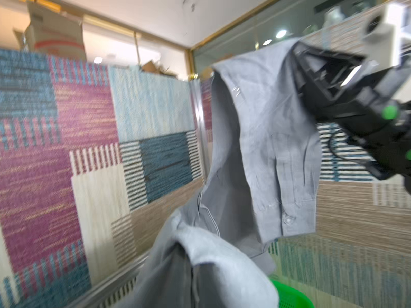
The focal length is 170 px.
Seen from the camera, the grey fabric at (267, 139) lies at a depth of 9.1 in.
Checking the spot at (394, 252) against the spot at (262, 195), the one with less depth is the spot at (262, 195).
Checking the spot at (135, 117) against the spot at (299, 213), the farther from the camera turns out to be the spot at (135, 117).
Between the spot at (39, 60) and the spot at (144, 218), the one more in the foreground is the spot at (39, 60).
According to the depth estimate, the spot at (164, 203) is 26.1 in from the camera.
